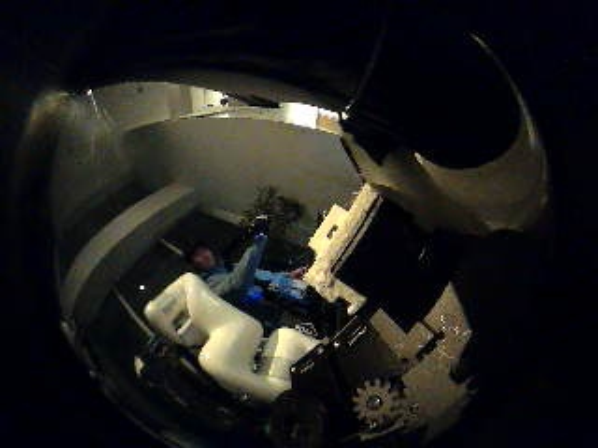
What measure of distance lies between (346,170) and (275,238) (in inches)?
67.68

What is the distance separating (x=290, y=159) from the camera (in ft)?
5.76

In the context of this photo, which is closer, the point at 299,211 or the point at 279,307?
the point at 279,307

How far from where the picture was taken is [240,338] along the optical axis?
201 mm

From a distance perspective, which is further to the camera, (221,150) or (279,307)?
(221,150)

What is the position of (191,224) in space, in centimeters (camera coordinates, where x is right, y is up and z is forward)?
(-212.3, -8.9, 242.0)

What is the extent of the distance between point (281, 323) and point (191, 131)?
2812mm

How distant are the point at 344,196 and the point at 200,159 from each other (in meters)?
2.41

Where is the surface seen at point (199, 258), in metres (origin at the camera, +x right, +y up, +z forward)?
(-0.656, -0.254, 0.806)

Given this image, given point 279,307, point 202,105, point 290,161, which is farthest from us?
point 202,105

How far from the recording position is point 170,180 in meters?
2.41

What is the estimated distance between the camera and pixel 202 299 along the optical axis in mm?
239

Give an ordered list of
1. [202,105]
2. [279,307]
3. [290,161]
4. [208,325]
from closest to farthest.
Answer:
[208,325], [279,307], [290,161], [202,105]

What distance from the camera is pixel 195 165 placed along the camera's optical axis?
81.75 inches

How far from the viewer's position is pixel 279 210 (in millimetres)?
2263

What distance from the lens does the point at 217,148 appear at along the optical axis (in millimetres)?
1832

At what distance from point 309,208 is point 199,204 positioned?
2.37 meters

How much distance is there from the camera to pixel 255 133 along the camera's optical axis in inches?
63.98

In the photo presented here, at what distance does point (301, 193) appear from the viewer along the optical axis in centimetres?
201.6

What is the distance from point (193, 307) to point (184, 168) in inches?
118.56

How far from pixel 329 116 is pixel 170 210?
13.780ft

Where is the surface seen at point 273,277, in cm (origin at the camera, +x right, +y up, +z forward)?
(-16.0, -38.2, 90.5)

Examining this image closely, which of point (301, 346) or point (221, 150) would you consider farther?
point (221, 150)
